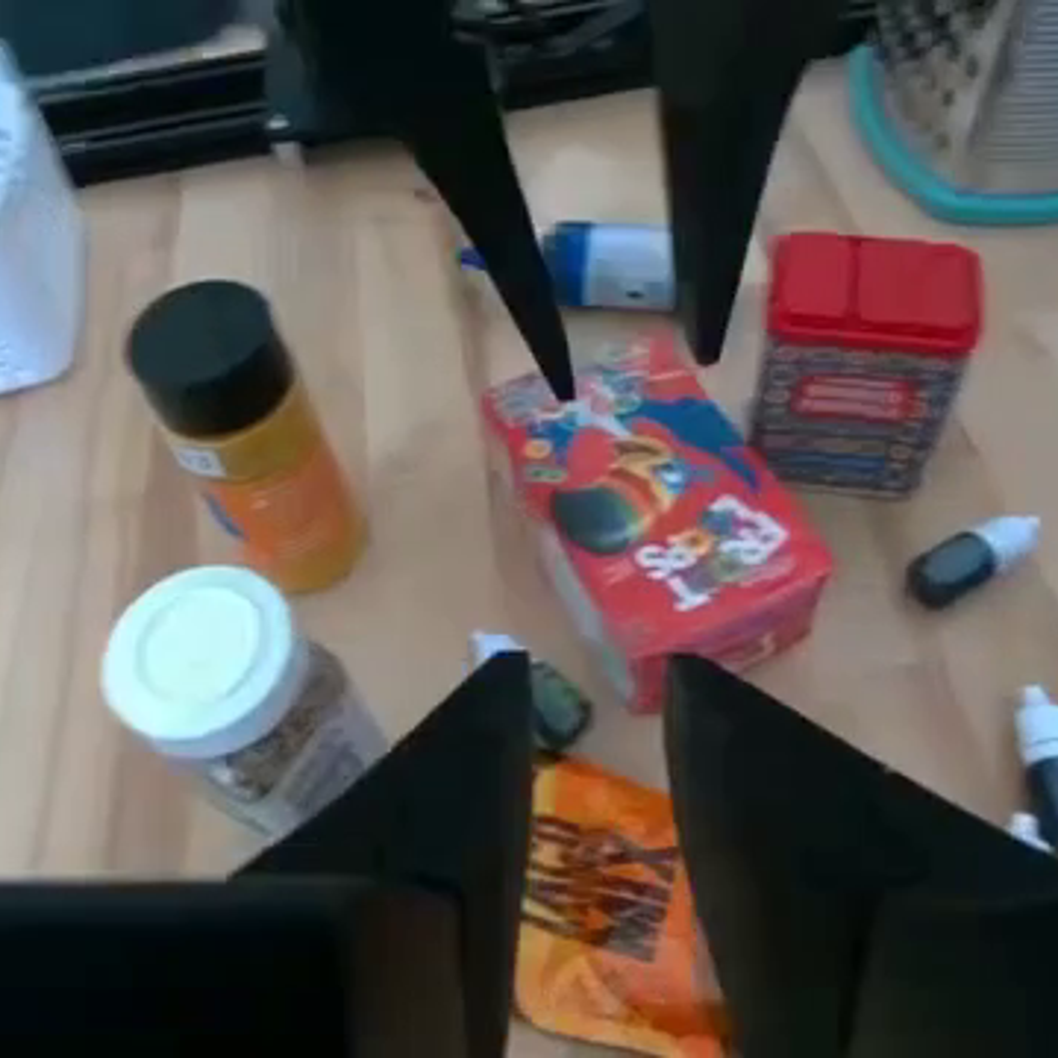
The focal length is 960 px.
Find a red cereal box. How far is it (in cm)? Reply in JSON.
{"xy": [689, 559], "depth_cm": 28.5}
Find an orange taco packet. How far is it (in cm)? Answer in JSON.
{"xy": [615, 985], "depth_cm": 25.5}
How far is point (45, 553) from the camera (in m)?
0.375
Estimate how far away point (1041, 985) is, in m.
0.043
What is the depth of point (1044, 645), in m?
0.310
